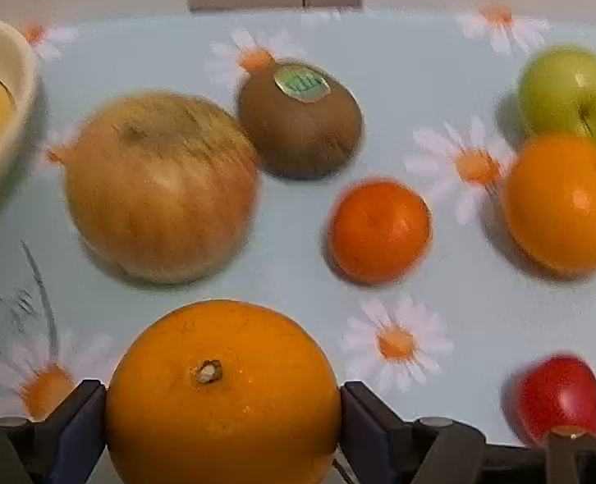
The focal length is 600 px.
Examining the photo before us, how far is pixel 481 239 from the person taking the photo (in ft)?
0.831

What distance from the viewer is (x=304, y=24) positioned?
34.0cm

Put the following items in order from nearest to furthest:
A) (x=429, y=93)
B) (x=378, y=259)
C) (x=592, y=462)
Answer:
(x=592, y=462)
(x=378, y=259)
(x=429, y=93)

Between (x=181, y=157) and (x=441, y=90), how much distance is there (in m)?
0.168

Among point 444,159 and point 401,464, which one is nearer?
point 401,464

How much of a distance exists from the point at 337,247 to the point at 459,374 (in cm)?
6.6

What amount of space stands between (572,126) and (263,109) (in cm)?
13.8

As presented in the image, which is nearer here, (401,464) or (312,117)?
(401,464)

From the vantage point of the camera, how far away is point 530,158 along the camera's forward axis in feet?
0.751

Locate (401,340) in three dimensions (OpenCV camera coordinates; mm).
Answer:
(39, 37, 225)

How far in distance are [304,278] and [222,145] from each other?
65 millimetres

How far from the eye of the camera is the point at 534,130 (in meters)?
0.267

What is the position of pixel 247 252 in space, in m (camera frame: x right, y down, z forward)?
(-0.020, 0.004, 0.249)

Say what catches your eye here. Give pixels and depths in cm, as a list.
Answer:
- pale blue tablecloth (126, 46): 33.3 cm

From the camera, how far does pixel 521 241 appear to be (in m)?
0.233

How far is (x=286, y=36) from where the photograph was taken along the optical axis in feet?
1.099

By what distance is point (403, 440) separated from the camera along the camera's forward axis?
101 mm

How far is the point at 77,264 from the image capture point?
24.5 centimetres
